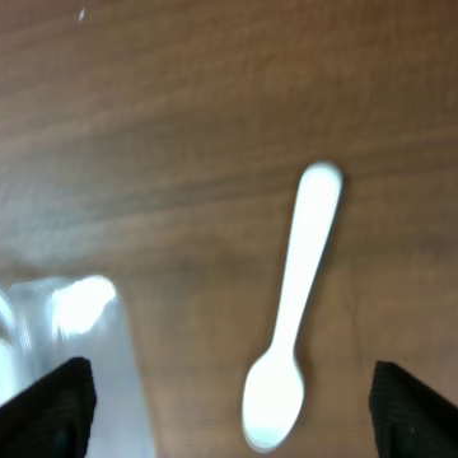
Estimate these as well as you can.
Tell me whether the narrow handle at [321, 180] is left or right of the end effector.
Answer: right
How much must you move, and which ways, to put your fingers on the spoon at [274, 387] (millimetres)? A rough figure will do. Count right and down and forward as positive.
Answer: [24, 112, 107]
Robot self-check: advance 290 millimetres in gripper direction; still short of the narrow handle at [321, 180]?
Answer: No
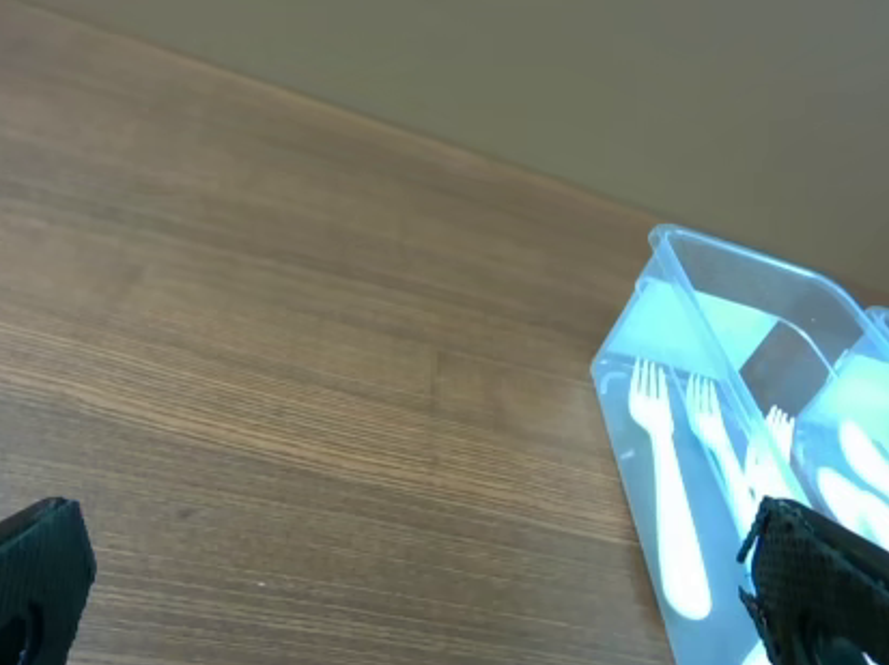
Tell me whether the fork container at [741, 319] is left or right of the end effector.
Answer: right
Robot self-check: advance 700 millimetres in gripper direction; still short of the fork container at [741, 319]?
Answer: No
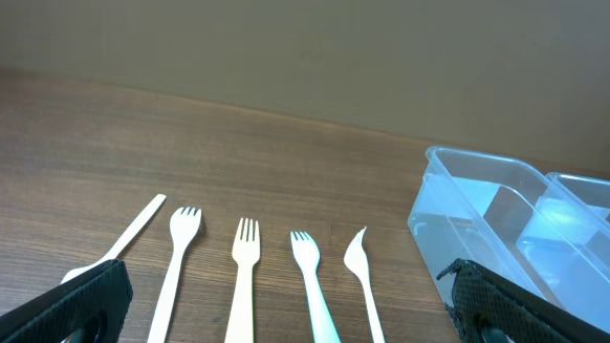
Tell me whether the narrow handle at [240, 326] is left or right of the end effector.
Answer: left
Robot self-check: advance 60 millimetres in gripper direction; still short of the narrow handle at [240, 326]?
Answer: Yes
